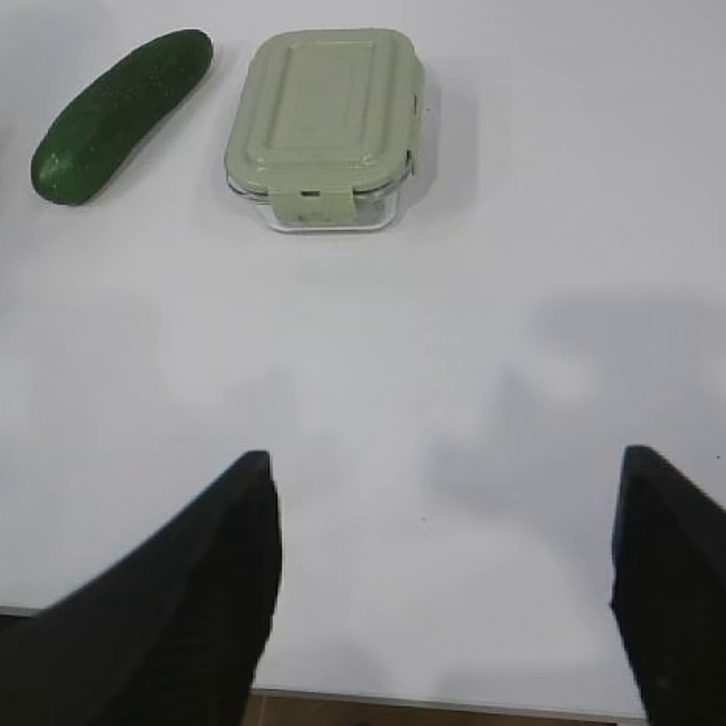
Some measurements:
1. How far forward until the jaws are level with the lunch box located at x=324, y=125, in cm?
33.9 cm
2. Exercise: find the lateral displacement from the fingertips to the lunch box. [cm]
5.9 cm to the left
